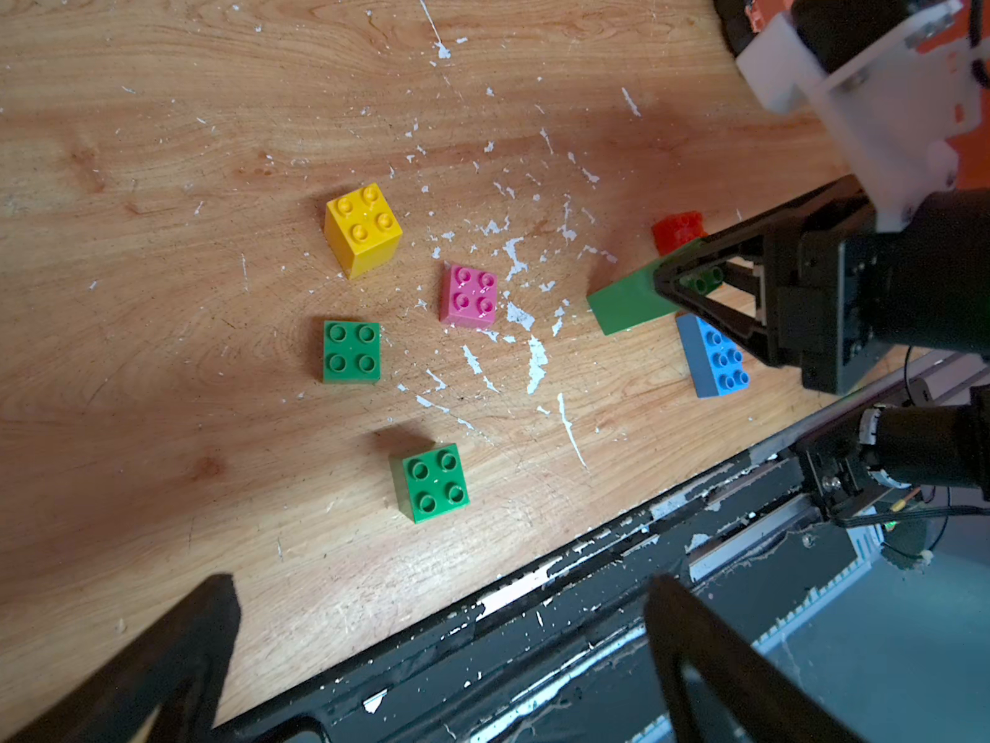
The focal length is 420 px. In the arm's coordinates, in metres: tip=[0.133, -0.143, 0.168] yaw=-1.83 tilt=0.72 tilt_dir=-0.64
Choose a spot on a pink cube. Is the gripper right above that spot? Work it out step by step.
Pink cube: pixel (470, 296)
Going straight down, the gripper lands at: (354, 506)
Error right in the image ≈ 0.066 m
Error up in the image ≈ 0.119 m
Image right, in the arm's axes = (cos(yaw), sin(yaw)) = (cos(-1.83), sin(-1.83)) = (-0.256, -0.967)
Image up, in the arm's axes = (-sin(yaw), cos(yaw)) = (0.967, -0.256)
Move = error right × image right + error up × image up = 0.066 × (-0.256, -0.967) + 0.119 × (0.967, -0.256) = (0.098, -0.094) m
Goal = tip + move = (0.133, -0.143) + (0.098, -0.094) = (0.231, -0.237) m
Length of the move = √(0.098² + (-0.094)²) = 0.136 m
Lined up (within 0.02 m)? 0.136 ≥ 0.02, so no
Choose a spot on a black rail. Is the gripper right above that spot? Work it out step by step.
Black rail: pixel (577, 598)
Going straight down, the gripper lands at: (354, 506)
Error right in the image ≈ 0.146 m
Error up in the image ≈ -0.060 m
Image right, in the arm's axes = (cos(yaw), sin(yaw)) = (cos(-1.83), sin(-1.83)) = (-0.256, -0.967)
Image up, in the arm's axes = (-sin(yaw), cos(yaw)) = (0.967, -0.256)
Move = error right × image right + error up × image up = 0.146 × (-0.256, -0.967) + (-0.060) × (0.967, -0.256) = (-0.095, -0.126) m
Goal = tip + move = (0.133, -0.143) + (-0.095, -0.126) = (0.038, -0.269) m
Length of the move = √((-0.095)² + (-0.126)²) = 0.158 m
Lined up (within 0.02 m)? 0.158 ≥ 0.02, so no
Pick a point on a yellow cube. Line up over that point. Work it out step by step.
Yellow cube: pixel (362, 228)
Going straight down, the gripper lands at: (354, 506)
Error right in the image ≈ -0.005 m
Error up in the image ≈ 0.140 m
Image right, in the arm's axes = (cos(yaw), sin(yaw)) = (cos(-1.83), sin(-1.83)) = (-0.256, -0.967)
Image up, in the arm's axes = (-sin(yaw), cos(yaw)) = (0.967, -0.256)
Move = error right × image right + error up × image up = -0.005 × (-0.256, -0.967) + 0.140 × (0.967, -0.256) = (0.137, -0.031) m
Goal = tip + move = (0.133, -0.143) + (0.137, -0.031) = (0.270, -0.174) m
Length of the move = √(0.137² + (-0.031)²) = 0.140 m
Lined up already (within 0.02 m)? 0.140 ≥ 0.02, so no
